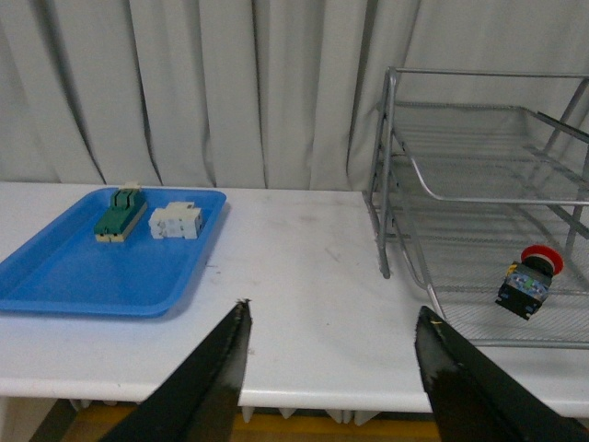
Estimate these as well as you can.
### The surface at (230, 322) or the surface at (251, 285), farther from camera?
The surface at (251, 285).

### Which is nearest the camera out of the surface at (403, 294) and the surface at (207, 250)?
The surface at (403, 294).

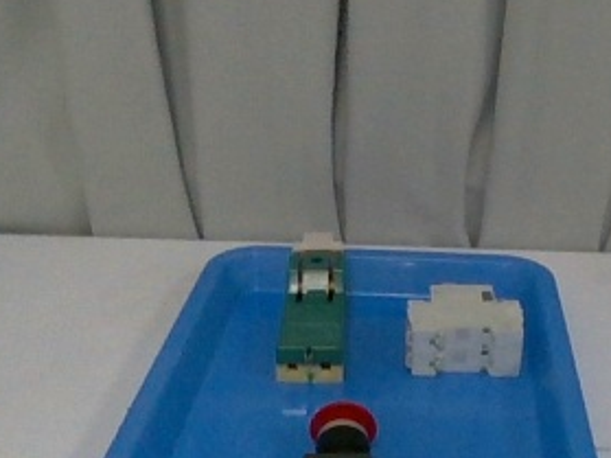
### The surface at (369, 369) or the surface at (603, 259), farther from camera?
The surface at (603, 259).

### Which is nearest the camera out of the surface at (320, 430) and the surface at (364, 156)?
The surface at (320, 430).

